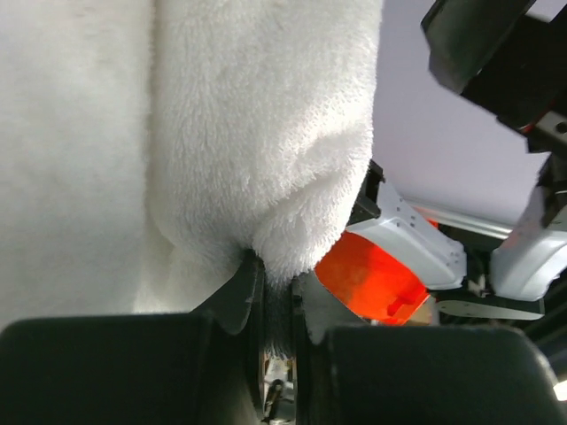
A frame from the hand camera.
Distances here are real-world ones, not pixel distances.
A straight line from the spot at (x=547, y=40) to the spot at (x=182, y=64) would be 0.191 m long.
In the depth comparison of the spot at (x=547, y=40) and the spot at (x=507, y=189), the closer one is the spot at (x=547, y=40).
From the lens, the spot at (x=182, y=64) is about 0.110 m away.
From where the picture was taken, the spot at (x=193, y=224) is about 0.121 m away.
